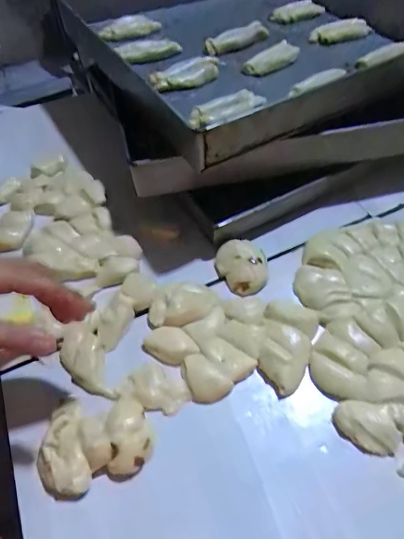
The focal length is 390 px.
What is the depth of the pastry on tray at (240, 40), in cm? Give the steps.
Opposite edges: (204, 50), (267, 28)
Real size ≈ 10.5 cm
Size in pixels = √((267 − 204)² + (50 − 28)²) = 67 px
Depth = focal length × real size / size in pixels = 390 × 10.5 / 67 = 61.1 cm
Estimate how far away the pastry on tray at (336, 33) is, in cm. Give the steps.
Opposite edges: (308, 40), (371, 27)
Real size ≈ 10.6 cm
Size in pixels = √((371 − 308)² + (40 − 27)²) = 64 px
Depth = focal length × real size / size in pixels = 390 × 10.6 / 64 = 64.6 cm
